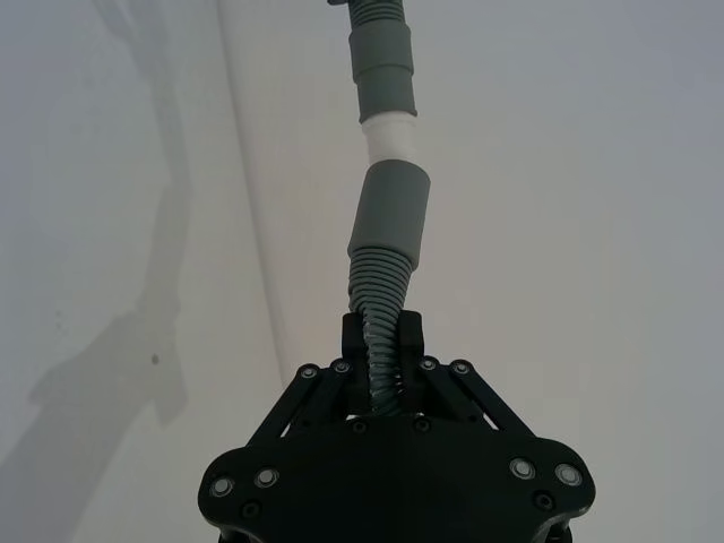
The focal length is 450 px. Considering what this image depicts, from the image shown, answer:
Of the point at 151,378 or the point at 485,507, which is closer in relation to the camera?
the point at 485,507

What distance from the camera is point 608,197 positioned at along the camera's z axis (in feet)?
1.357

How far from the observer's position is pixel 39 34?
7.42 inches

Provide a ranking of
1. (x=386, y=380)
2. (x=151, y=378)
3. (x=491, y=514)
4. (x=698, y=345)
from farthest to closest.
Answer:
(x=698, y=345)
(x=151, y=378)
(x=386, y=380)
(x=491, y=514)

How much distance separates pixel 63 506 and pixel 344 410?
0.365 feet

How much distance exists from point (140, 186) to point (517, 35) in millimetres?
390

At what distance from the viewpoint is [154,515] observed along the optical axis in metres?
0.194

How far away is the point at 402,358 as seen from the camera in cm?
15.1

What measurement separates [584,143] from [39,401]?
45.0 cm

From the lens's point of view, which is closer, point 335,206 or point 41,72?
point 41,72

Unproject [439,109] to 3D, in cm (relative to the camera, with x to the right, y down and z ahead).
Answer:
(7.7, -16.6, 45.2)

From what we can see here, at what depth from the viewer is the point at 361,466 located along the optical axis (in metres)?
0.100

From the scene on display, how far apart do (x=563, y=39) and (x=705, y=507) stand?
0.450m

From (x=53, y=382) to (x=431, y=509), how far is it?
14.9 centimetres

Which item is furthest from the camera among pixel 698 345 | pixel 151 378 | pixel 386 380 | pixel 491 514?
pixel 698 345

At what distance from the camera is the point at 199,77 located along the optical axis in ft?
0.983

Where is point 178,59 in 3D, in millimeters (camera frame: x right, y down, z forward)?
(-118, -135, 280)

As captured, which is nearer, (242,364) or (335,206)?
(242,364)

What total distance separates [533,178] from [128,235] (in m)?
0.353

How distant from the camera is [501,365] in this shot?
420 mm

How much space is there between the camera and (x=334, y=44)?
0.490 metres

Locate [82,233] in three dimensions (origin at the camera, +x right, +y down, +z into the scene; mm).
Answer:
(-120, -16, 188)

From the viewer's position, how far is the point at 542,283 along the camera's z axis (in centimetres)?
41.1
